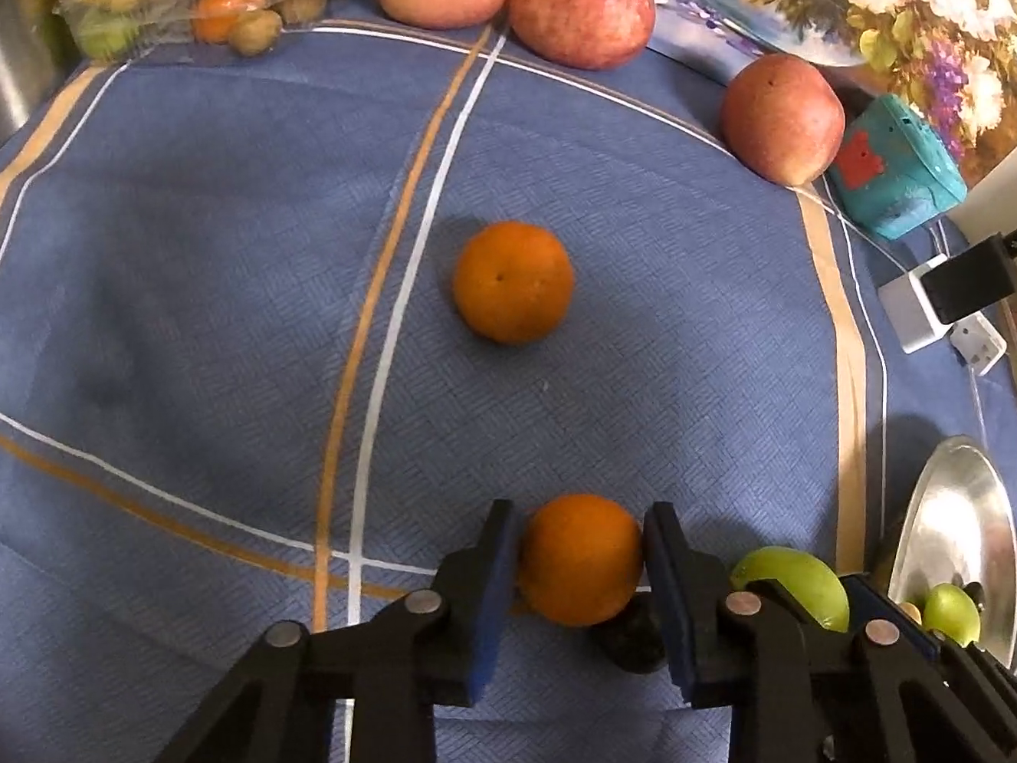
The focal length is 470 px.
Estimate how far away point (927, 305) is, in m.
0.239
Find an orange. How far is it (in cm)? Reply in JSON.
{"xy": [515, 273], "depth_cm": 12.7}
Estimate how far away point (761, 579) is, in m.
0.131
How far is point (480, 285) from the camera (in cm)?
12.8
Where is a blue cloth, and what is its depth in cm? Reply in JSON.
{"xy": [213, 190], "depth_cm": 12.0}
